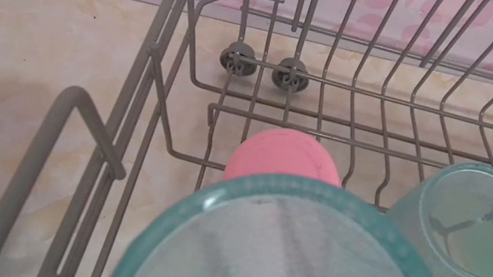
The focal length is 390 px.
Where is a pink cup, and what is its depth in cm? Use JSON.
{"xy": [282, 151], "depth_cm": 20.1}
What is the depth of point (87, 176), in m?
0.17
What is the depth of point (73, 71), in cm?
36.4
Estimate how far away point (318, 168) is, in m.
0.20
